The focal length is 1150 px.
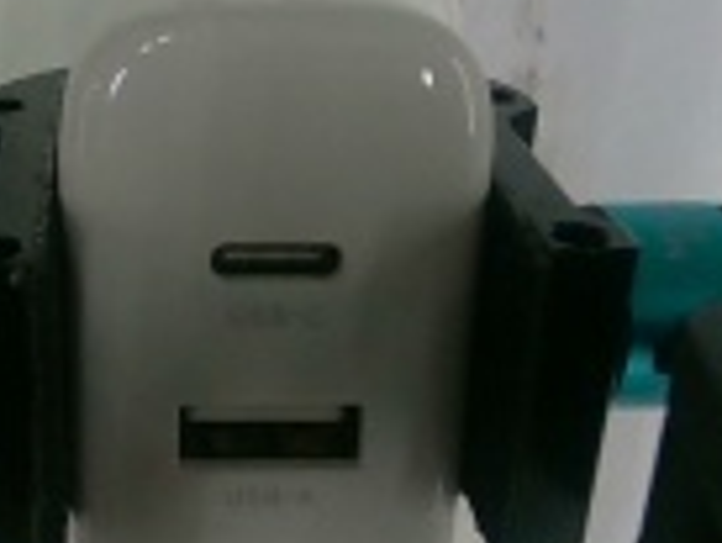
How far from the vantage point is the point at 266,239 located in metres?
0.089

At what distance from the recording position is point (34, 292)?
0.255ft

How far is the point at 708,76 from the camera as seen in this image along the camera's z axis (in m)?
0.185

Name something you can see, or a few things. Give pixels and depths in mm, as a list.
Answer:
- white charger (276, 324): 91 mm

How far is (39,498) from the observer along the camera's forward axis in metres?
0.083

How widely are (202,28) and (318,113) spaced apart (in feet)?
0.035

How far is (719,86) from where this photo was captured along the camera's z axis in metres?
0.186

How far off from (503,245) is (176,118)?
27 mm

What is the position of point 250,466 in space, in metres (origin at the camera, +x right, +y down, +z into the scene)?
(-0.009, 0.016, 0.095)

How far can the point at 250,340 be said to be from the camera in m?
0.091

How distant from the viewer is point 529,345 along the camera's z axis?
3.41 inches

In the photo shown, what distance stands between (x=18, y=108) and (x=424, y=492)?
0.051m

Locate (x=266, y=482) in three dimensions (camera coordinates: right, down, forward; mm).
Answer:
(-8, 17, 96)

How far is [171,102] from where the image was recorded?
0.085 m
